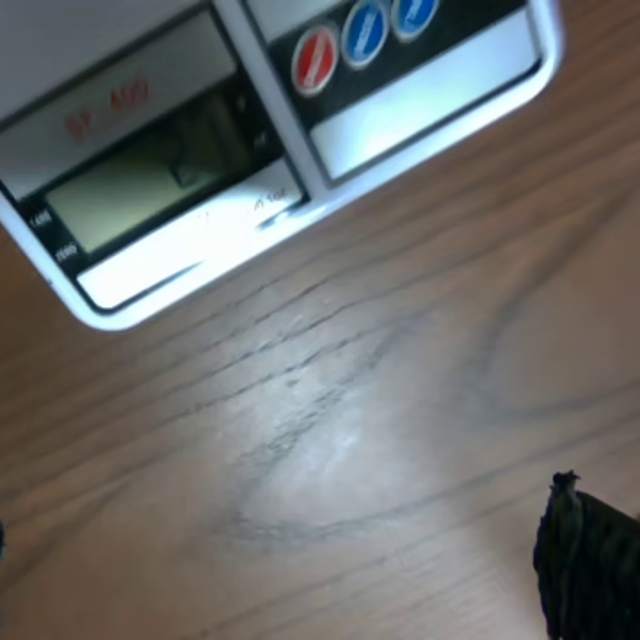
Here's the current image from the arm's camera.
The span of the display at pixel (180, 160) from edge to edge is 2.0cm.
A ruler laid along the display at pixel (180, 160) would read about 5.1cm.
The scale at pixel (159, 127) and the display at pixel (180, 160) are 1.0cm apart.
